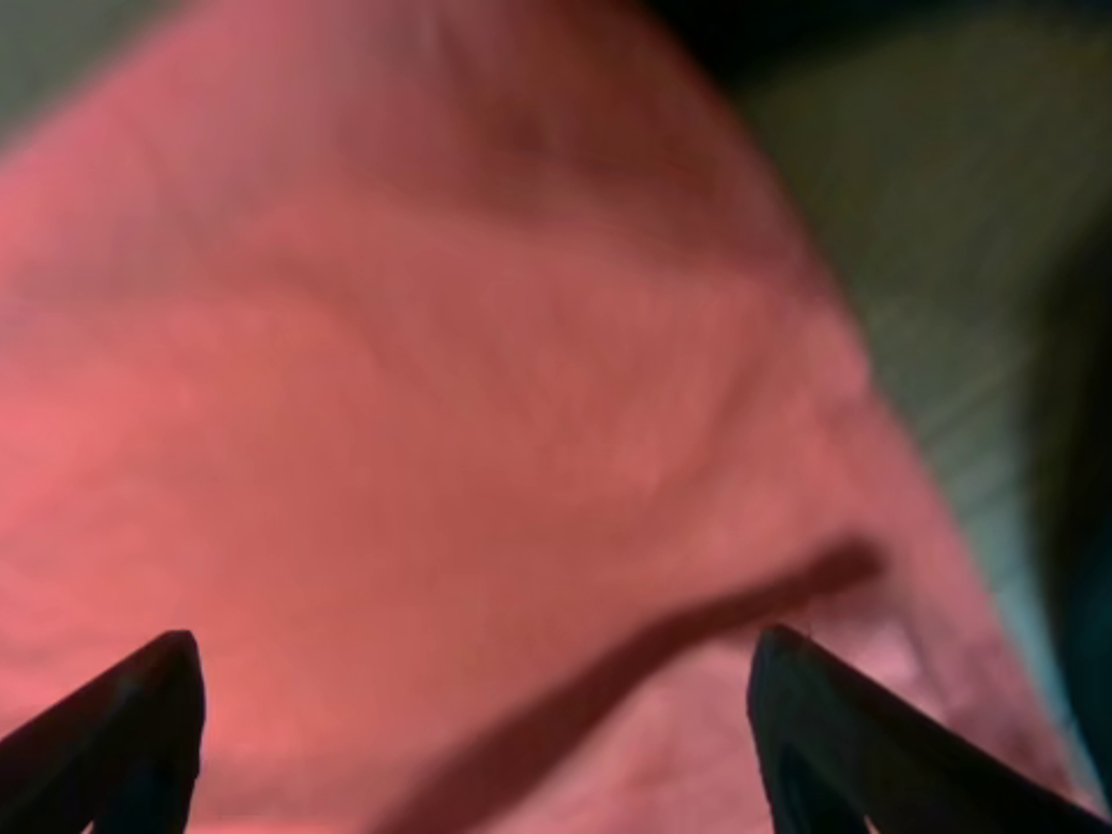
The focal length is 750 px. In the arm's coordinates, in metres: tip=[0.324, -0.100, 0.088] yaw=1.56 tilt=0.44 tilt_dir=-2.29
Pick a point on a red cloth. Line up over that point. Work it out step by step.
Red cloth: pixel (385, 348)
Spot straight below the gripper: (605, 501)
Gap right in the picture ≈ -0.059 m
Gap up in the picture ≈ 0.036 m
Picture right, in the arm's axes = (cos(yaw), sin(yaw)) = (cos(1.56), sin(1.56)) = (0.011, 1.000)
Picture up, in the arm's axes = (-sin(yaw), cos(yaw)) = (-1.000, 0.011)
Move = gap right * picture right + gap up * picture up = -0.059 * (0.011, 1.000) + 0.036 * (-1.000, 0.011) = (-0.037, -0.059) m
Goal = tip + move = (0.324, -0.100) + (-0.037, -0.059) = (0.287, -0.159) m
Length of the move = sqrt((-0.037)^2 + (-0.059)^2) = 0.070 m
Already lined up (within 0.02 m)? 0.070 >= 0.02, so no
